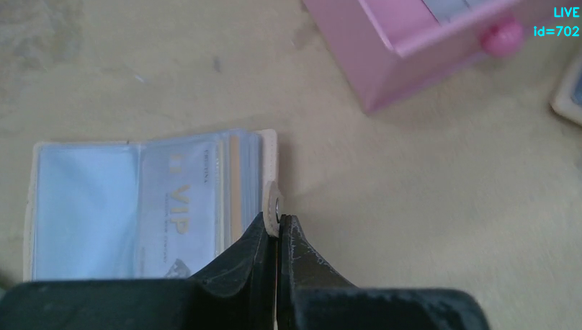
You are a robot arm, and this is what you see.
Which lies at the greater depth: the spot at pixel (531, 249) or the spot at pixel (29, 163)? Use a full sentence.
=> Given the spot at pixel (531, 249) and the spot at pixel (29, 163), the farther one from the lens is the spot at pixel (29, 163).
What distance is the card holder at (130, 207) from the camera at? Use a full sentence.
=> Measured from the camera, the card holder at (130, 207) is 184 millimeters away.
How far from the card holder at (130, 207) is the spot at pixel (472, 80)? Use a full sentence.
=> As the crow flies, the spot at pixel (472, 80) to the card holder at (130, 207) is 227 millimeters.
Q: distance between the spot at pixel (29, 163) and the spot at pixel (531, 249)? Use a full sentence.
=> The distance from the spot at pixel (29, 163) to the spot at pixel (531, 249) is 318 millimeters.
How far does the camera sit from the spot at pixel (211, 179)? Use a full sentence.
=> The depth of the spot at pixel (211, 179) is 172 millimeters.
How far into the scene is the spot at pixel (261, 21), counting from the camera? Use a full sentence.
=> The camera sees the spot at pixel (261, 21) at a depth of 212 millimeters.
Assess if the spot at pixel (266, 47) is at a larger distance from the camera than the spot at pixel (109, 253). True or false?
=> True
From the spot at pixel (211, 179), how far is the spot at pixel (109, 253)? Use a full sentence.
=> From the spot at pixel (211, 179) to the spot at pixel (109, 253) it is 76 millimeters.
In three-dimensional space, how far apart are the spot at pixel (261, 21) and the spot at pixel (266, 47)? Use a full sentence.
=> The Euclidean distance from the spot at pixel (261, 21) to the spot at pixel (266, 47) measures 20 millimeters.
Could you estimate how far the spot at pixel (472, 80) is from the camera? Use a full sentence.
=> The camera sees the spot at pixel (472, 80) at a depth of 197 millimeters.
